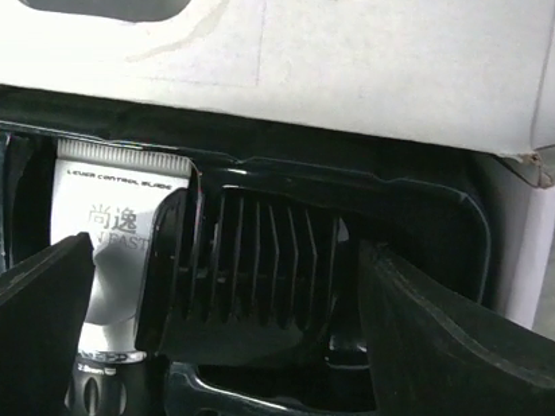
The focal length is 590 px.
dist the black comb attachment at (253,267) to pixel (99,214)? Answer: 4.5 cm
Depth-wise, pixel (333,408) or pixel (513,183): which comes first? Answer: pixel (513,183)
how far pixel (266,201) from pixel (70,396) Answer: 7.7 cm
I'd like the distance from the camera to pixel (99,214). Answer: 15.5 cm
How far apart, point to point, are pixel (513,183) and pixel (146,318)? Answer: 9.4 cm
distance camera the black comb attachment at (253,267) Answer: 14.5 cm
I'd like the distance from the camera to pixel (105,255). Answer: 15.4 cm
